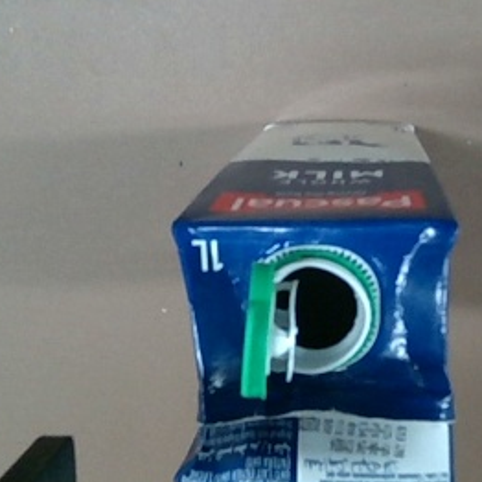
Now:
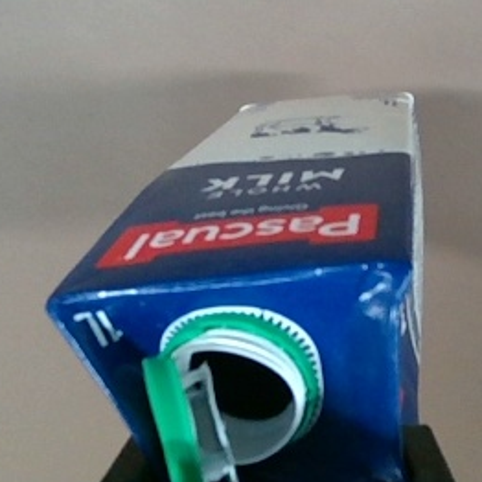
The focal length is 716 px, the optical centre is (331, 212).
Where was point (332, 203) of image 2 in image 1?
moved
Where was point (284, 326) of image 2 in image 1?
moved
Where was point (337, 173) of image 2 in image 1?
moved
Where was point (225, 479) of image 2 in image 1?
moved
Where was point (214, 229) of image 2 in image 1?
moved
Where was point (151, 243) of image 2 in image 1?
moved
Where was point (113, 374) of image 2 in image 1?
on the gripper
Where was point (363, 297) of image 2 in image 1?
moved
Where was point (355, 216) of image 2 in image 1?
moved
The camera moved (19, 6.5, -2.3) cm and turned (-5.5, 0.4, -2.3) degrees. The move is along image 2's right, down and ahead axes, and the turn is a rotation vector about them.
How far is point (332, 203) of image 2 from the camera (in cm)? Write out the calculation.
Same point in image 1: it moved, so can't triangulate
Depth ≈ 13.7 cm
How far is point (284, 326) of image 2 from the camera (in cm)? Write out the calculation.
Same point in image 1: it moved, so can't triangulate
Depth ≈ 11.2 cm
